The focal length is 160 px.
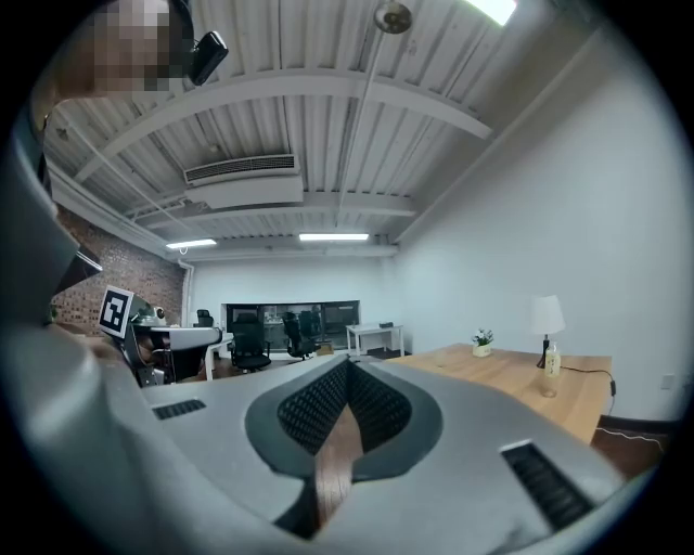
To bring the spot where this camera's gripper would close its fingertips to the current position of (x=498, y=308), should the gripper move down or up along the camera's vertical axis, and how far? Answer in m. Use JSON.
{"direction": "down", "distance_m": 0.268}

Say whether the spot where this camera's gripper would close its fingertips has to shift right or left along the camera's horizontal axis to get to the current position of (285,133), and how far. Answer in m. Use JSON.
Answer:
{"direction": "left", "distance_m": 0.580}

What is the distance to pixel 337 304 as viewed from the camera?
3725 millimetres

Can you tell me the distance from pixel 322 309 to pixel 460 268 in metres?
2.851

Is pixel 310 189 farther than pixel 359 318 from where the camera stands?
No

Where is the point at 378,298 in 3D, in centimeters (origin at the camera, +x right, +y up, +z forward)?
(71.9, -53.9, 365.1)

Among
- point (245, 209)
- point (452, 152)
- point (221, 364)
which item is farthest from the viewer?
point (221, 364)

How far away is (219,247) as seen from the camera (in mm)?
3158

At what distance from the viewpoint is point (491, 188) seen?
1.141 meters

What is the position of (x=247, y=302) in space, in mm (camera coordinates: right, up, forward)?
(-2196, -624, 3297)

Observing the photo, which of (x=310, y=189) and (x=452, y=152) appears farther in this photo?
(x=310, y=189)

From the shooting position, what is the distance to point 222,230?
2854 millimetres

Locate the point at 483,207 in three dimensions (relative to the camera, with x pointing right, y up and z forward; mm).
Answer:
(1351, 669, 1295)

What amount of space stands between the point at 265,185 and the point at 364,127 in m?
1.167

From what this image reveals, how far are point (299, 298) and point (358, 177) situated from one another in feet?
8.587

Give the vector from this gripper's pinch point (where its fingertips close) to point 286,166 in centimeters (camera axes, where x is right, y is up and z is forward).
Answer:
(-55.5, 106.7, 121.9)

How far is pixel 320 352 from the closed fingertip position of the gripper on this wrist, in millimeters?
3679

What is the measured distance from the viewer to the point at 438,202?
6.164 feet

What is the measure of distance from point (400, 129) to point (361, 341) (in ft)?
11.958

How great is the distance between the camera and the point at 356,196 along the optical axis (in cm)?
219.3

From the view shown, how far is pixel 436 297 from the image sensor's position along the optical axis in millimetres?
2175

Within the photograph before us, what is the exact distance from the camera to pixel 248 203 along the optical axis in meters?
1.758

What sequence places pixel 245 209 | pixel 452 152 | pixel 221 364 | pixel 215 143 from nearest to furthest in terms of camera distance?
pixel 215 143
pixel 452 152
pixel 245 209
pixel 221 364

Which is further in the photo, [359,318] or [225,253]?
[359,318]

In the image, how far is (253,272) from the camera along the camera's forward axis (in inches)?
134.07

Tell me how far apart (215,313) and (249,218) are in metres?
2.337

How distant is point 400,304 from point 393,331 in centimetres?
57.9
